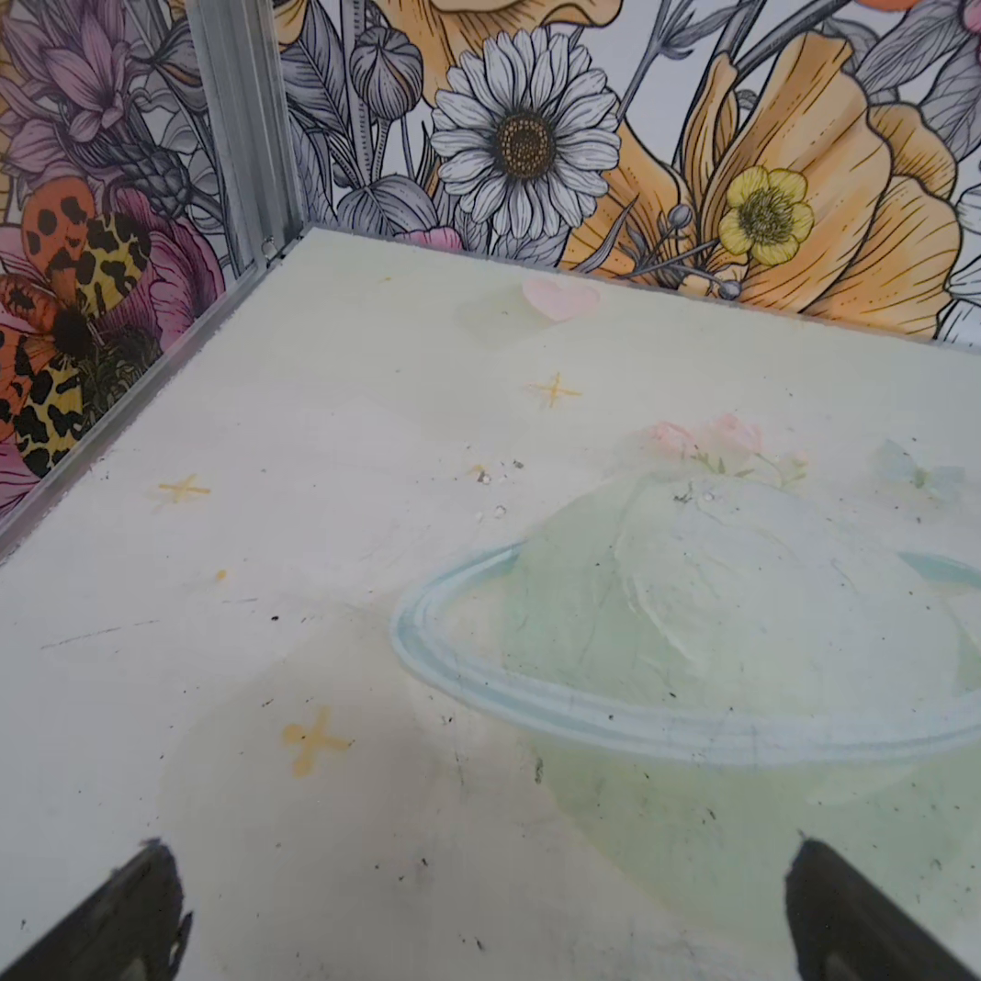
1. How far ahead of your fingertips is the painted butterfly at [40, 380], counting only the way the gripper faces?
About 280 millimeters.
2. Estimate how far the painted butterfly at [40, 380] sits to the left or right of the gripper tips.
242 millimeters to the left.
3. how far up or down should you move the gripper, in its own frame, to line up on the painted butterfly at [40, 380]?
5 millimeters up.
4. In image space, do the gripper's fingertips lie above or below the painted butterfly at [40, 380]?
Below.
